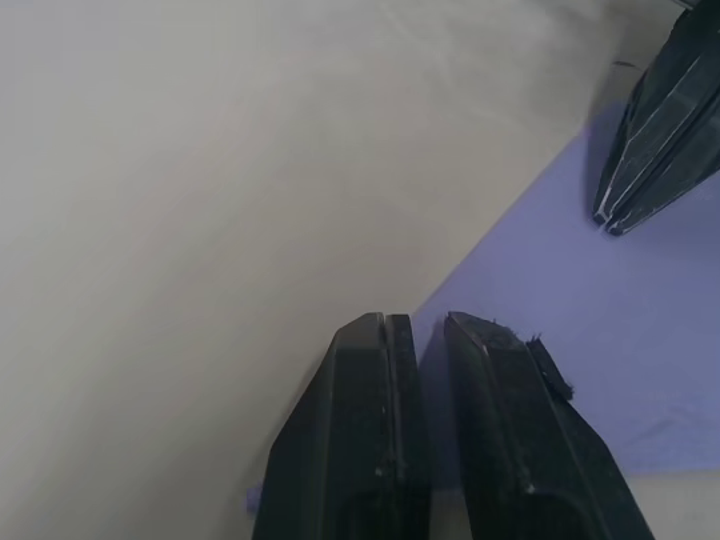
<question>Along the viewing direction, how far away is point (522,100) (centimeters)? Tell me briefly.</question>
<answer>Estimated at 14.1 cm.</answer>
<question>Based on this photo, what's the distance between point (522,100) and point (474,174) (centimeters)? Tell me briefly.</question>
<answer>Roughly 3.2 cm in a straight line.</answer>
<question>Distance of point (595,471) relative to point (399,72) (centimeters)? Tell me briefly.</question>
<answer>Roughly 11.4 cm.</answer>
<question>What's the z-distance of point (506,250) from the camera (centimeters)? Tell me briefly.</question>
<answer>That's 11.6 cm.</answer>
<question>Point (399,72): more than 6 cm from the lens or not? Return a boolean.</question>
<answer>true</answer>
<question>Work out how far point (272,208) is from the camera's viewpoint. In centimeters, please. Tell me briefly.</question>
<answer>The depth is 11.5 cm.</answer>
